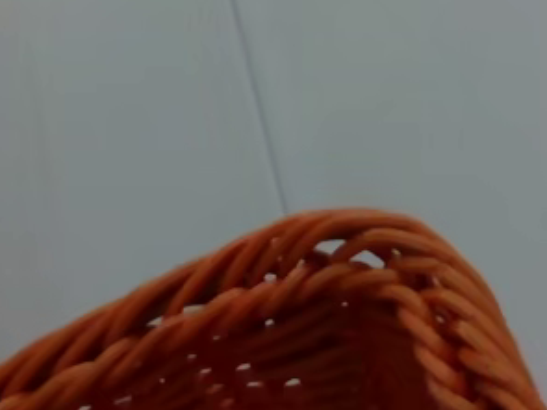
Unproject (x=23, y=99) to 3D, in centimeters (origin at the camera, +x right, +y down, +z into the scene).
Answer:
(-27.7, -11.8, 125.2)

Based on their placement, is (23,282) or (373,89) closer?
(373,89)

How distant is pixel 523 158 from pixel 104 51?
1.823 feet

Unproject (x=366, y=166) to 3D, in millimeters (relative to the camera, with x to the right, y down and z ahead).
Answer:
(63, -26, 759)

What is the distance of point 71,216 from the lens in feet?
3.731

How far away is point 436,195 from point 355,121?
0.096m

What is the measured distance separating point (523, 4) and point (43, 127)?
68.1cm

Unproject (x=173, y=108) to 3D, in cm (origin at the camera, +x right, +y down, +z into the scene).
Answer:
(-8.7, -8.4, 97.8)

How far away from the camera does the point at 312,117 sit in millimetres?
811

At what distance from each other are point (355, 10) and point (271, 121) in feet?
0.404

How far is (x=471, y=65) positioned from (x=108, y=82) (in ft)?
1.614

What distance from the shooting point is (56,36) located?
3.881 ft

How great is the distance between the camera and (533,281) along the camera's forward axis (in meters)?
0.643

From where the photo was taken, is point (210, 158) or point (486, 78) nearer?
point (486, 78)

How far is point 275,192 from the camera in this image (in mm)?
847

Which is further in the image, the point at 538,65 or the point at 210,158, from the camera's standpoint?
the point at 210,158

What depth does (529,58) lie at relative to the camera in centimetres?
64.0

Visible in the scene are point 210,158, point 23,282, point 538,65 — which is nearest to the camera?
point 538,65

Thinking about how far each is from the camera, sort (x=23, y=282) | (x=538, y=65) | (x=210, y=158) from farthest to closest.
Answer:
(x=23, y=282) → (x=210, y=158) → (x=538, y=65)

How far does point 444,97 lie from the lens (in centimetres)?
69.8

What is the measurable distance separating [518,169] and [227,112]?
1.047 ft

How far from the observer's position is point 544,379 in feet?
2.073

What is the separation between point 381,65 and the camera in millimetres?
747
